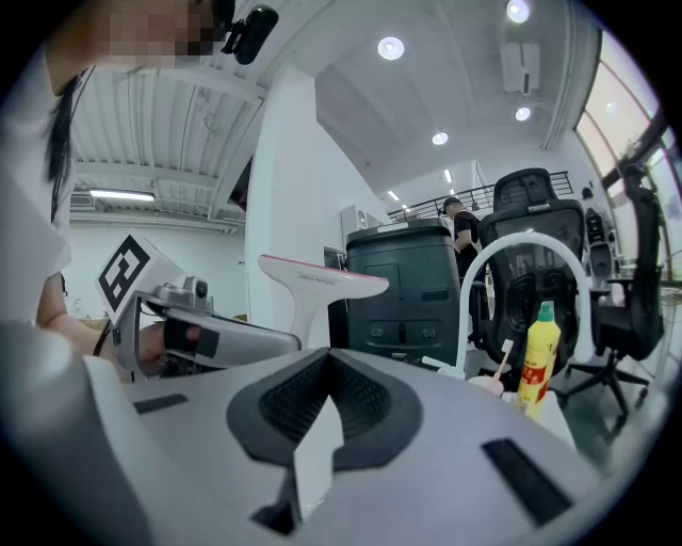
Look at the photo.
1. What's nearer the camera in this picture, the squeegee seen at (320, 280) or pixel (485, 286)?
squeegee seen at (320, 280)
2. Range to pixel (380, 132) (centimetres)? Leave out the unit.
351.4
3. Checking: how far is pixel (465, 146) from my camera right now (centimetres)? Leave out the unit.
326.5
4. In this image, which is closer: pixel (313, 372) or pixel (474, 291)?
pixel (313, 372)
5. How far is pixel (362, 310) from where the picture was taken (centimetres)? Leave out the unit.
73.3
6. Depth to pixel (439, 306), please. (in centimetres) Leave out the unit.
57.7
